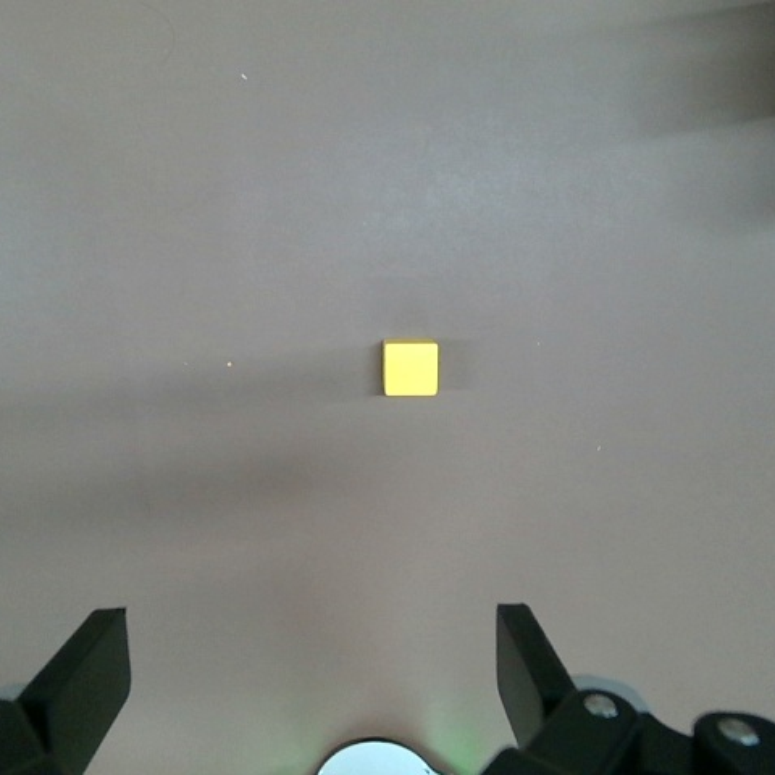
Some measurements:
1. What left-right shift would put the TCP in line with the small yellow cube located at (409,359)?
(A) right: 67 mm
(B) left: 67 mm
A
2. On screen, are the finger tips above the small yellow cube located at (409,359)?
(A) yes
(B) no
B
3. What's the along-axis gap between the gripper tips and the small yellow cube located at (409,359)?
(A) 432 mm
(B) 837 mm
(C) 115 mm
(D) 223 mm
A
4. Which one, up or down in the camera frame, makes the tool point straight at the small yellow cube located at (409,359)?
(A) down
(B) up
B
